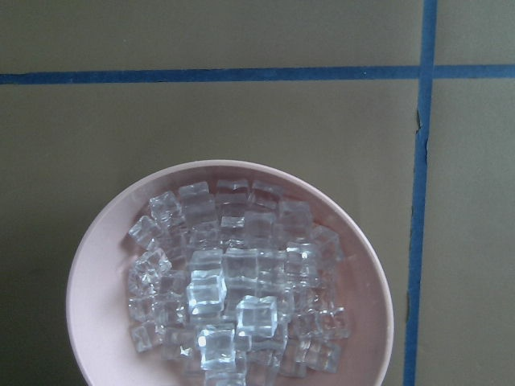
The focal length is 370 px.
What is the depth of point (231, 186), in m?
0.270
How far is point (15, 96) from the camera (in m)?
0.323
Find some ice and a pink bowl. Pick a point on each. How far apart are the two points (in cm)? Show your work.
Ice: pixel (215, 342), depth ≈ 27.1 cm
Pink bowl: pixel (97, 317), depth ≈ 26.1 cm
Offset across the image ≈ 8.4 cm
Depth offset = 27.1 - 26.1 = 1.0 cm
Total distance = √(offset across the image² + depth offset²) = √(8.4² + 1.0²) = 8.5 cm
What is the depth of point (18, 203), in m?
0.337
